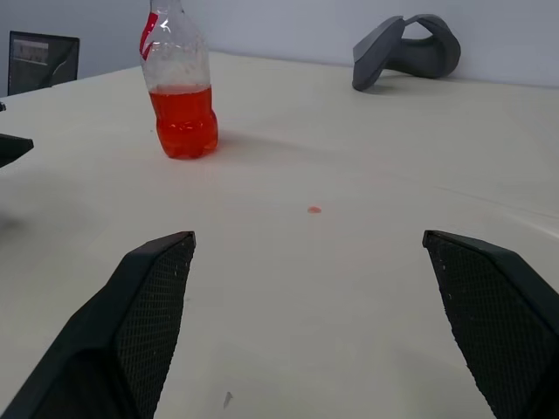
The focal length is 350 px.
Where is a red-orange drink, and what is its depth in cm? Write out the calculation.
Position in the image: (187, 122)
Edges: (179, 86), (191, 157)
Span in the image = √((191 − 179)² + (157 − 86)²) = 72 px
Real span ≈ 7.0 cm
Depth = focal length × real span ÷ span in the image = 350 × 7.0 ÷ 72 = 34.0 cm
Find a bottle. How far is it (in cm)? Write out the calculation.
Position in the image: (173, 51)
Edges: (146, 82), (209, 74)
Span in the image = √((209 − 146)² + (82 − 74)²) = 64 px
Real span ≈ 5.5 cm
Depth = focal length × real span ÷ span in the image = 350 × 5.5 ÷ 64 = 30.1 cm
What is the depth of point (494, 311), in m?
0.071
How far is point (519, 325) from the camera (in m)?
0.064
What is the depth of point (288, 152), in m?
0.361
